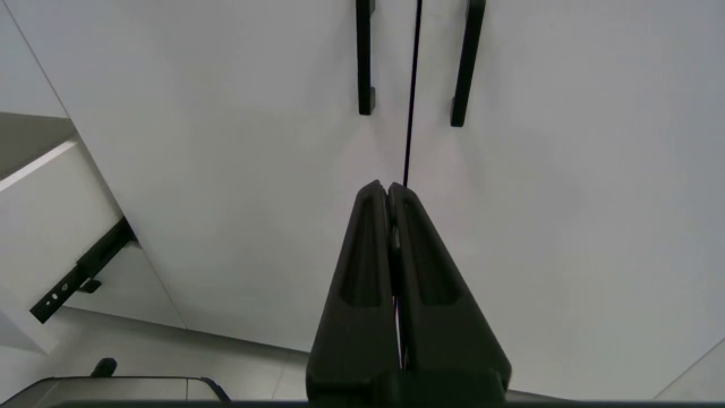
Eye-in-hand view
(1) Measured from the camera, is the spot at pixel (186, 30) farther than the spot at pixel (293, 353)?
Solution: Nope
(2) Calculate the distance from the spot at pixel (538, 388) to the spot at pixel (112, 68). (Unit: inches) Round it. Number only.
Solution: 27
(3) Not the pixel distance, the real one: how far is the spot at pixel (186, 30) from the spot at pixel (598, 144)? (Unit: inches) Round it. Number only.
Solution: 14
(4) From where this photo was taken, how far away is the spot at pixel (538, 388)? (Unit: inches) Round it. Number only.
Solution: 22
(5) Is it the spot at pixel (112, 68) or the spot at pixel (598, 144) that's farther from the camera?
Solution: spot at pixel (112, 68)
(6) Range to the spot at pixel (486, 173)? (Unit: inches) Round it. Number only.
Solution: 13
